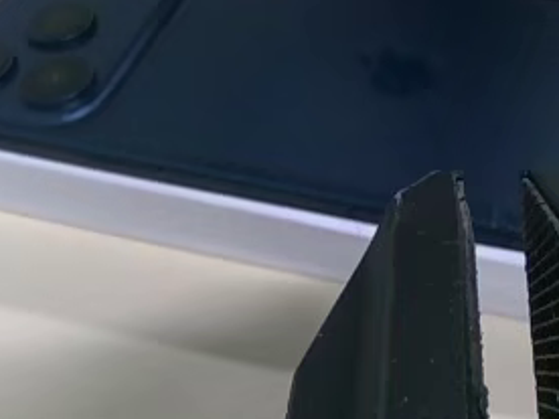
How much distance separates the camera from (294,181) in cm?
15.7

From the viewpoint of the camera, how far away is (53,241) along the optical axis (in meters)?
0.181

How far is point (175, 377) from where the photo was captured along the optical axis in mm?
156

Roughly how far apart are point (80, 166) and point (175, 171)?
0.77 inches

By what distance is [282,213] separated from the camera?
0.155 metres

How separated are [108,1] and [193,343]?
0.089 meters

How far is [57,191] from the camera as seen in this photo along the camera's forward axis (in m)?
0.174

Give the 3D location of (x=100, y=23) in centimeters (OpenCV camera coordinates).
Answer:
(-4.2, -4.4, 19.4)

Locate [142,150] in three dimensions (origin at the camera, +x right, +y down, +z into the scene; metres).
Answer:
(-0.027, -0.012, 0.167)

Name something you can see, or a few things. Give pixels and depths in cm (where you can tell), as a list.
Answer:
- white box (75, 185): 17.0 cm
- phone (318, 69)

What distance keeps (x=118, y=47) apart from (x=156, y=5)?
0.69 inches

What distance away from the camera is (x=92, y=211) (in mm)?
176

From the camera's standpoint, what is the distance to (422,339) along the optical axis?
2.56 inches

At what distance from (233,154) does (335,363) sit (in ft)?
0.327

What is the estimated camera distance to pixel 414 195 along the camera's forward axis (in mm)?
84
